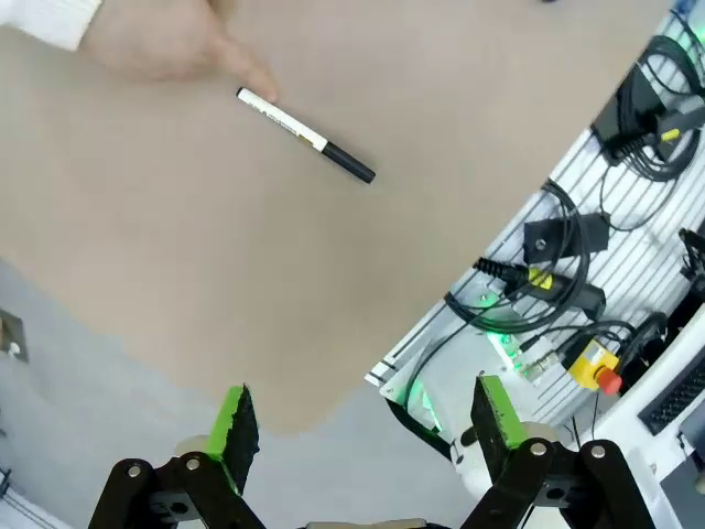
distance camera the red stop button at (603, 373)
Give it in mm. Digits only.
552
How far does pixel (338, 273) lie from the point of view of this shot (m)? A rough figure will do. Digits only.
0.38
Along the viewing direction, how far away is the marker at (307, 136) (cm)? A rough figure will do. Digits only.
32
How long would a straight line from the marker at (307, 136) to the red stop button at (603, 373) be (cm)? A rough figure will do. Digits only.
58
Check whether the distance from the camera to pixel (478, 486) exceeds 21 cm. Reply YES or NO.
YES
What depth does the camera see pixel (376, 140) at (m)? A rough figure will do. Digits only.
0.33
